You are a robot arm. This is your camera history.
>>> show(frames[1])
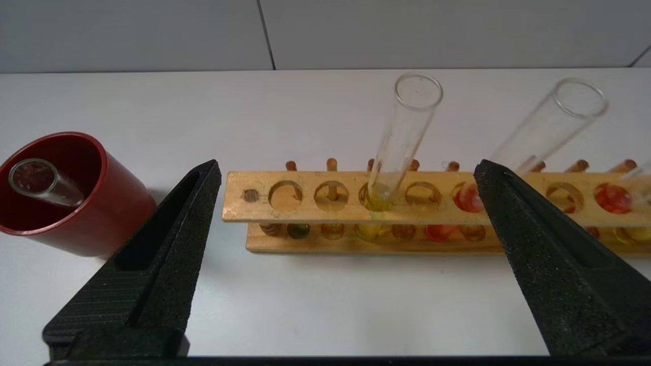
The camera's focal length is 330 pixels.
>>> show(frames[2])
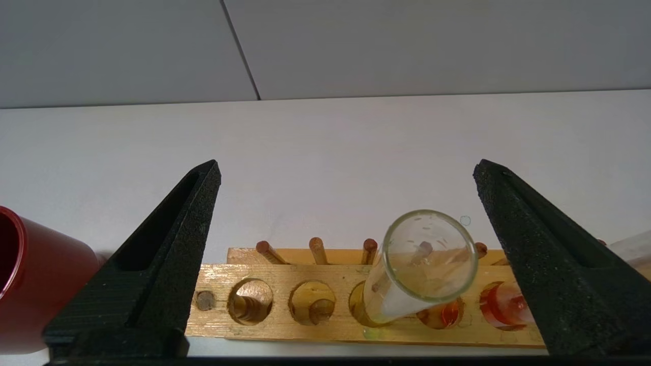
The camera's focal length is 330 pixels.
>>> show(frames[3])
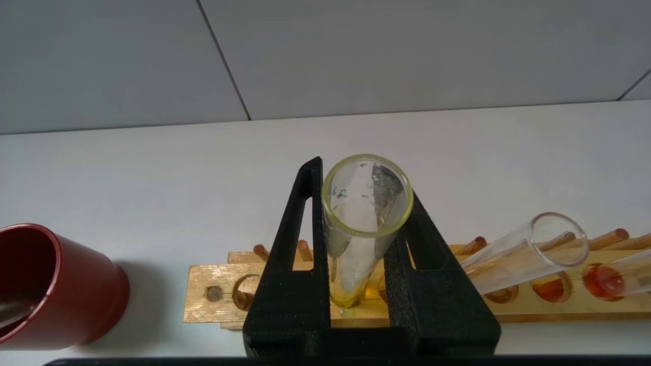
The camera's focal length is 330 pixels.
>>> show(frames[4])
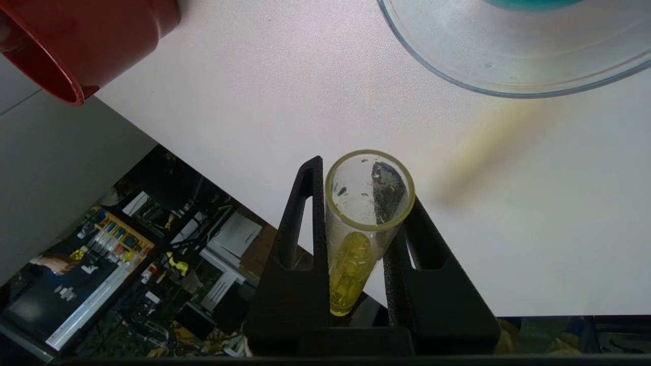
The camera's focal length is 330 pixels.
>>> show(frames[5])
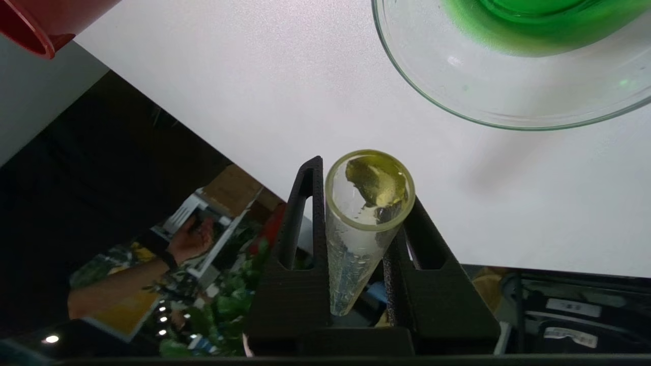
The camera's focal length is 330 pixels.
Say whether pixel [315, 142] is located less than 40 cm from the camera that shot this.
Yep.
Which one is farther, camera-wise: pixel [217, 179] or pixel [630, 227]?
pixel [217, 179]
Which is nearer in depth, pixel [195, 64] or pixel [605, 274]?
pixel [605, 274]
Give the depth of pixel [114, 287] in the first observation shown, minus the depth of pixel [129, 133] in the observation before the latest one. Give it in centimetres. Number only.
-66.8
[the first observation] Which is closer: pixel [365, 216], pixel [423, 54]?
pixel [365, 216]
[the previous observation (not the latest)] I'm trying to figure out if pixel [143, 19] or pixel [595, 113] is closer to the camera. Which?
pixel [595, 113]
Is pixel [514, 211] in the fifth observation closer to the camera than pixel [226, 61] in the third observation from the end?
Yep.
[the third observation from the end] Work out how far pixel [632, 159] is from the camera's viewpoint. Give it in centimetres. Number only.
32.0
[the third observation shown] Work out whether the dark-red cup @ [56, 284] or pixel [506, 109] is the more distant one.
pixel [506, 109]
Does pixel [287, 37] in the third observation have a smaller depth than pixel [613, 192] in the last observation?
Nope.
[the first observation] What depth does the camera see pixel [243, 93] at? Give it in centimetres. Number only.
38.1
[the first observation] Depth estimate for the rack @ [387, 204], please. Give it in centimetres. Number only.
20.2
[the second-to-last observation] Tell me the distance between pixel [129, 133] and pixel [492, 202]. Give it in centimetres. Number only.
77.1
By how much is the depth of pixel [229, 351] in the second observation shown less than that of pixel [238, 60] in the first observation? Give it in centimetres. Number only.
14.8
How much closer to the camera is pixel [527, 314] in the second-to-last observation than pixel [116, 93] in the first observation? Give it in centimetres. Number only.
11.3
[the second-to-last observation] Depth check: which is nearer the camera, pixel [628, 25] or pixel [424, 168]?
pixel [628, 25]
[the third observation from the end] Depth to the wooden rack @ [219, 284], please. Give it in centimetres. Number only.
20.5
